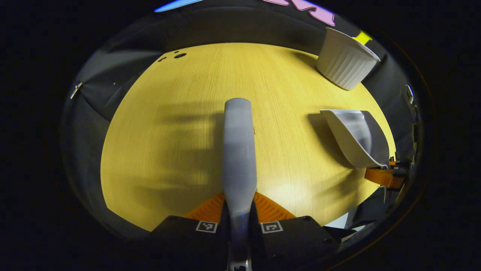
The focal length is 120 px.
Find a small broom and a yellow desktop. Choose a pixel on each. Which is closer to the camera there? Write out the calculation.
Small broom: at (238, 151), depth ≈ 11.2 cm
Yellow desktop: at (180, 143), depth ≈ 18.2 cm
Comparison: 11.2 < 18.2
Closer: small broom
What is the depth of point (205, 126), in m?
0.195
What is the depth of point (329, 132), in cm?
19.9
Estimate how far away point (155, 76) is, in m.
0.266
